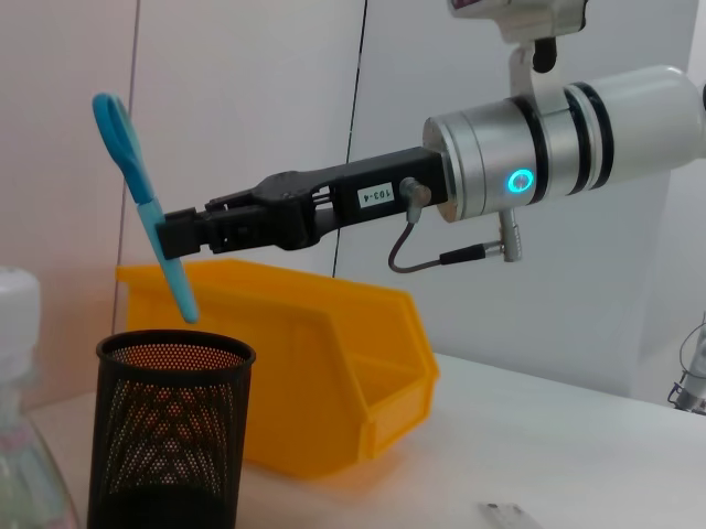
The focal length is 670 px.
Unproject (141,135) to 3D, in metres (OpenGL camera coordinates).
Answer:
(-0.174, 0.114, -0.578)

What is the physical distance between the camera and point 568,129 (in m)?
0.36

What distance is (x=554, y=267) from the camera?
2.680ft

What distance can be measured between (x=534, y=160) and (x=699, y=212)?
209.5 cm

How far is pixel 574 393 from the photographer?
766mm

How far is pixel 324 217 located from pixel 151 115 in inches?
11.25

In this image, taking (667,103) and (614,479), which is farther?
(614,479)

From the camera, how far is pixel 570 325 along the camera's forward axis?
2.669ft

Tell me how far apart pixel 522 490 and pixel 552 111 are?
27.7 centimetres

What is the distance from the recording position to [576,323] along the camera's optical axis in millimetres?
810

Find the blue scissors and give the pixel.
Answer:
[142,201]

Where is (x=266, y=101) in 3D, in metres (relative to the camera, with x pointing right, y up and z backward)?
(-0.086, 0.180, -0.729)

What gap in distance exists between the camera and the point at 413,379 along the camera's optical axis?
0.53 m

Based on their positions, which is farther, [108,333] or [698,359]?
[698,359]

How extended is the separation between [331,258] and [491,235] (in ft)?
0.72

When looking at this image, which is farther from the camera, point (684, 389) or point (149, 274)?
point (684, 389)

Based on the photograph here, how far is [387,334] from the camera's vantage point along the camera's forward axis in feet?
1.78

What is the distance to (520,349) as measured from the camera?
0.84 m
